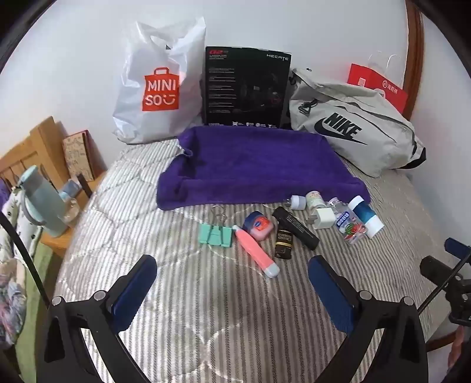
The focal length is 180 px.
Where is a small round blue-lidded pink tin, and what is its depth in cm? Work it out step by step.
Pixel: (259, 226)
Edges: (246, 216), (268, 234)
Apparent size = sqrt((268 - 246)**2 + (234 - 216)**2) = 28 px
True size ~ 3.9 cm
Depth = focal length * true size / apparent size = 180 * 3.9 / 28 = 25.1 cm
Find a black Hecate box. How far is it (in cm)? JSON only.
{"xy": [246, 88], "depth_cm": 38.4}
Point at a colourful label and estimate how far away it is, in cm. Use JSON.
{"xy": [349, 225], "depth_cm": 23.2}
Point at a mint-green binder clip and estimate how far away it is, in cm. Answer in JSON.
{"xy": [215, 234], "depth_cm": 23.3}
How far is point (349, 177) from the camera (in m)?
0.300
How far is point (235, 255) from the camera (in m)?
0.227
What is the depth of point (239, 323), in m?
0.167
